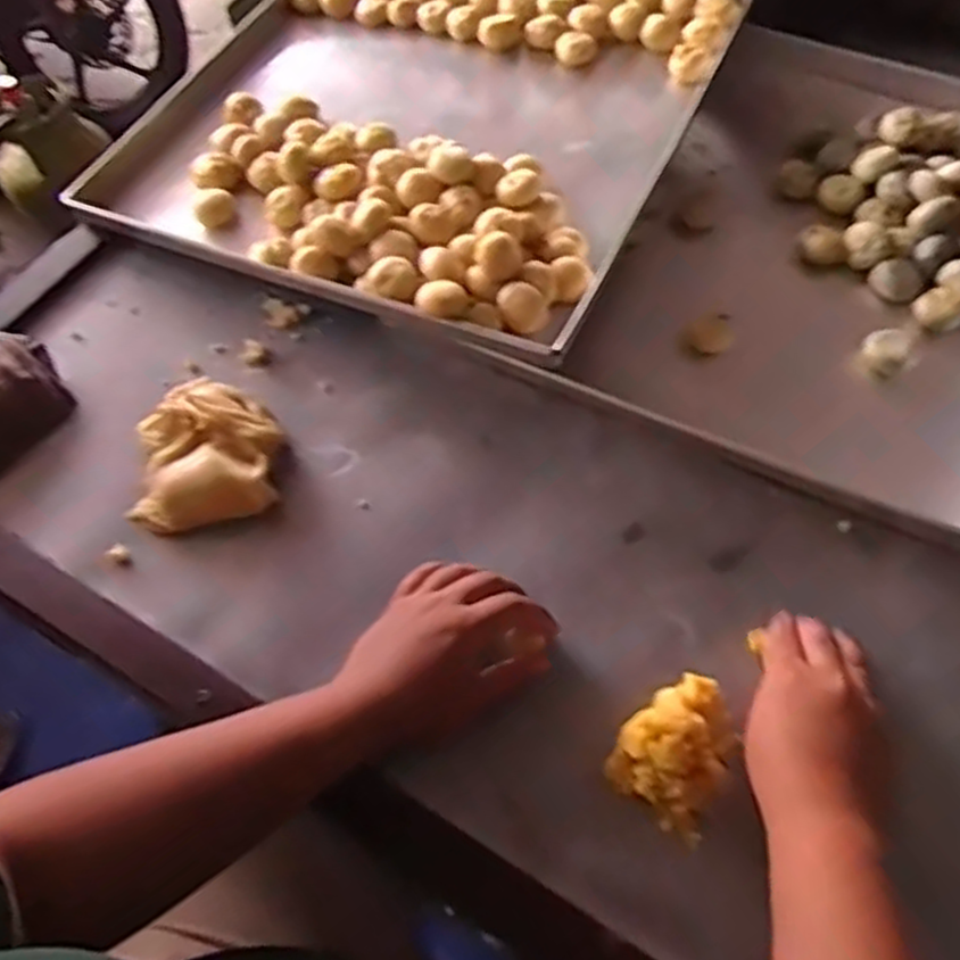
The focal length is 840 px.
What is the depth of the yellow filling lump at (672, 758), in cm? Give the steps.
Edges: (718, 683), (658, 821)
Physical size: about 9.6 cm
Size in the image = sqrt((718 - 658)^2 + (821 - 683)^2) = 150 px
Depth = focal length * physical size / size in the image = 840 * 9.6 / 150 = 53.8 cm
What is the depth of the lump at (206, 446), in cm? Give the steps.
Edges: (140, 443), (286, 443)
Physical size: about 11.6 cm
Size in the image = 286 - 140 = 146 px
Depth = focal length * physical size / size in the image = 840 * 11.6 / 146 = 66.7 cm
